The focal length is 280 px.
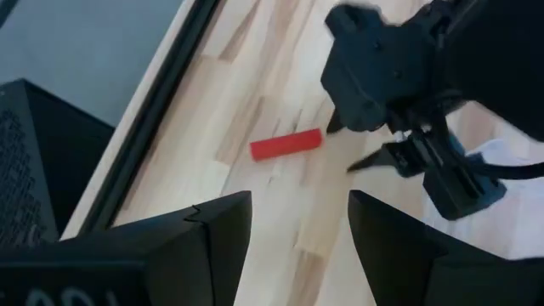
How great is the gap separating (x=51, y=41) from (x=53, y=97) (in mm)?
879

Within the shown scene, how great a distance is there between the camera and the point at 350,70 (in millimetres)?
147

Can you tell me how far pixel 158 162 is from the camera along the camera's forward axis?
304 mm

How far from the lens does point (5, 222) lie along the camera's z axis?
1.778 feet

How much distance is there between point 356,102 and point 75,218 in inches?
11.67

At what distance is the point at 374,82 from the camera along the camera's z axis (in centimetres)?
14.3

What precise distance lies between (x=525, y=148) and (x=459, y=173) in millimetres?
226

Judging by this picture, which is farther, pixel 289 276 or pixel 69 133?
pixel 69 133

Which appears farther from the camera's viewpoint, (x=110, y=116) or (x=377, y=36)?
(x=110, y=116)

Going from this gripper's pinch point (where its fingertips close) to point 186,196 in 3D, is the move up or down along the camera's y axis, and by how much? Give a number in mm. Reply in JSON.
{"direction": "down", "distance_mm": 25}

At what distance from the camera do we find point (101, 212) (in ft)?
0.93

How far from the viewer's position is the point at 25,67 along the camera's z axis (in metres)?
1.28

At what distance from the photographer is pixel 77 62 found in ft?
4.19

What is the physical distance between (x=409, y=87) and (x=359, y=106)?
2.6 centimetres

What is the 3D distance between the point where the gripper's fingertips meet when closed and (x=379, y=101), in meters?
0.07

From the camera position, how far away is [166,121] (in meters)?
0.32

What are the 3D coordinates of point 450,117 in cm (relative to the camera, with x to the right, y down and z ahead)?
(20.3, -4.4, 31.5)

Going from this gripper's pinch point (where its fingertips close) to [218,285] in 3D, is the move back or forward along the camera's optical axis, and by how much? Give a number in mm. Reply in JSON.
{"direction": "back", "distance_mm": 43}

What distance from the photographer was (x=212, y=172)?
0.30m

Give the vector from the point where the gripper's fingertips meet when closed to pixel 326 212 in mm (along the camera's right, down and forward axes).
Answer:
(45, 41, 182)

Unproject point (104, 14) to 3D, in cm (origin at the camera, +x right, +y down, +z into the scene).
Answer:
(-83.4, -69.3, 133.2)

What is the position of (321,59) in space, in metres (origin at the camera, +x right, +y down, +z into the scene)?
(0.057, -0.116, 0.332)

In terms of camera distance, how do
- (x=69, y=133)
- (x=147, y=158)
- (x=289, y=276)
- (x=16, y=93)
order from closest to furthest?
(x=289, y=276)
(x=147, y=158)
(x=16, y=93)
(x=69, y=133)

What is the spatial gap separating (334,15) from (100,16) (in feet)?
5.06

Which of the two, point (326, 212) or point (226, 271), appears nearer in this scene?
point (226, 271)

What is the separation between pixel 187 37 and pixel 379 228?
0.33 meters

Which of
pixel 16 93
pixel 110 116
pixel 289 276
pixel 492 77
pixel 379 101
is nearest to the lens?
pixel 492 77
